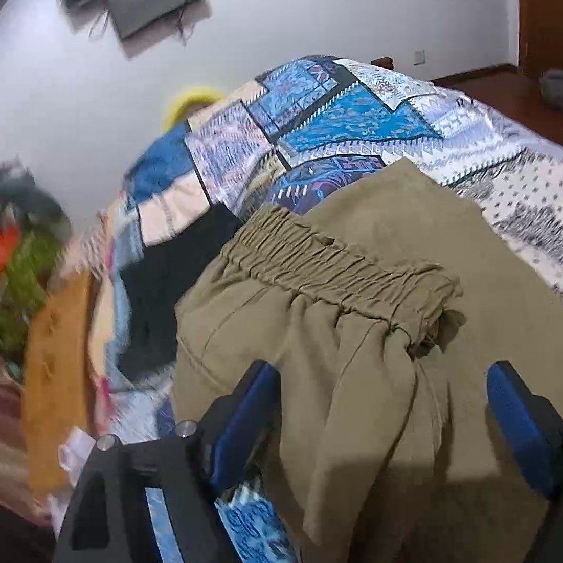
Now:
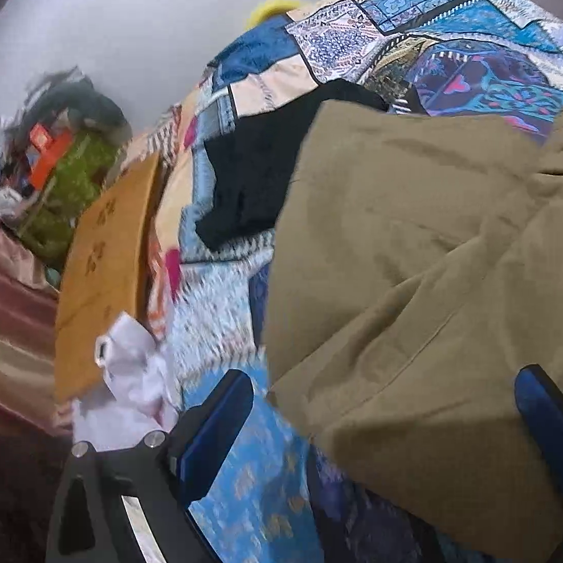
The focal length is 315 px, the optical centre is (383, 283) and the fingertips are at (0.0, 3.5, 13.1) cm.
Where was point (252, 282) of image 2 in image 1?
[158, 416]
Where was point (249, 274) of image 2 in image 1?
[158, 405]
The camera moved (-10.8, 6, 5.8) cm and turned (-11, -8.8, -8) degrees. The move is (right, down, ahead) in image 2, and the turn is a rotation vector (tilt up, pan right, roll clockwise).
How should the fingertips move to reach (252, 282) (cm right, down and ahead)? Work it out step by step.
Same point in image 1: (158, 416)
Lens distortion: too large to triangulate
Estimated depth ≈ 26.5 cm
Right of the camera ≈ -11.7 cm
Down from the camera ≈ -0.1 cm
Offset = (right, down, depth) - fingertips = (-11.7, -0.1, 26.5) - (0.0, 3.5, 13.1) = (-11.7, -3.6, 13.4) cm
Would closing now pinch that exact spot? no
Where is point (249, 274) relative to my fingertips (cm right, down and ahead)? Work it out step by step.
Same point in image 1: (158, 405)
Lens distortion: too large to triangulate
Estimated depth ≈ 27.9 cm
Right of the camera ≈ -12.6 cm
Down from the camera ≈ -0.8 cm
Offset = (right, down, depth) - fingertips = (-12.6, -0.8, 27.9) - (0.0, 3.5, 13.1) = (-12.6, -4.3, 14.8) cm
Would closing now pinch that exact spot? no
